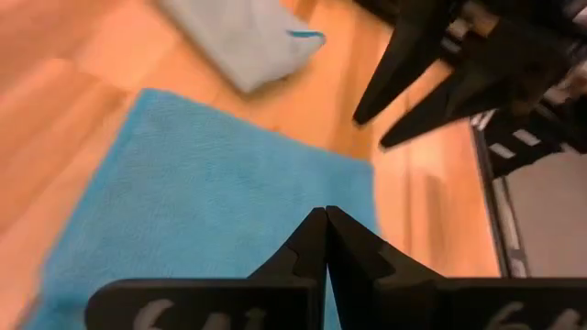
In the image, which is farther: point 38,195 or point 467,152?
point 467,152

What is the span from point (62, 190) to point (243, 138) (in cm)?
9.9

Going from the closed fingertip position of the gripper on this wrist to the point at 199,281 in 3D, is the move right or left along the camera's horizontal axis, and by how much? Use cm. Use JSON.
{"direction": "left", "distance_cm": 2.2}

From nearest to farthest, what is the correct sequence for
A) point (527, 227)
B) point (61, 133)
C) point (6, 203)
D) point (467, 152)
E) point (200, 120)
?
point (6, 203) → point (61, 133) → point (200, 120) → point (467, 152) → point (527, 227)

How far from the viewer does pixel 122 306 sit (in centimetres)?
3.6

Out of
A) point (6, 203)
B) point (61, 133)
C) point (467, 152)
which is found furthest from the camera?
point (467, 152)

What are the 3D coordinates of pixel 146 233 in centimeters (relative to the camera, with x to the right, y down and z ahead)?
(-7.2, 3.2, 14.3)

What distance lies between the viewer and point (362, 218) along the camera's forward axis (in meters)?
0.206

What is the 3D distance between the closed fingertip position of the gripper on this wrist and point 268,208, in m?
0.073

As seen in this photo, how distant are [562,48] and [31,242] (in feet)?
0.770

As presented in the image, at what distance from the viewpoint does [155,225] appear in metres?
0.146

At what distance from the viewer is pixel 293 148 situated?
0.211m

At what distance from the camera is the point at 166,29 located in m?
0.221

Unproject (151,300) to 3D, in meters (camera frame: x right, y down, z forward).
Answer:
(-0.017, 0.016, 0.035)

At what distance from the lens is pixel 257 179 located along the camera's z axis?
18.4 cm

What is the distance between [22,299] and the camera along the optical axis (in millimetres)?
116

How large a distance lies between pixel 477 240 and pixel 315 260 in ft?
0.838

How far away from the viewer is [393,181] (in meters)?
0.250

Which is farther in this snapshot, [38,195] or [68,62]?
[68,62]

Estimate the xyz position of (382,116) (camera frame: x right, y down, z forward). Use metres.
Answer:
(0.085, -0.050, 0.291)

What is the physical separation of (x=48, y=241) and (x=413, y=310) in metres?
0.153

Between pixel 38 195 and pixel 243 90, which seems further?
pixel 243 90

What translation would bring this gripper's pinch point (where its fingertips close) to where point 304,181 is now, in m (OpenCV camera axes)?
(-0.004, -0.009, 0.090)

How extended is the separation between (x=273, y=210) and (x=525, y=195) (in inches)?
98.67

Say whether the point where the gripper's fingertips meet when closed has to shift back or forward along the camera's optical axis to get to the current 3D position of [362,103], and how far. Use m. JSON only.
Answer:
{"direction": "forward", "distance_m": 0.054}

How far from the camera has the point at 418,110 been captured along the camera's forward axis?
14.9cm

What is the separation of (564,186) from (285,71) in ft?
10.266
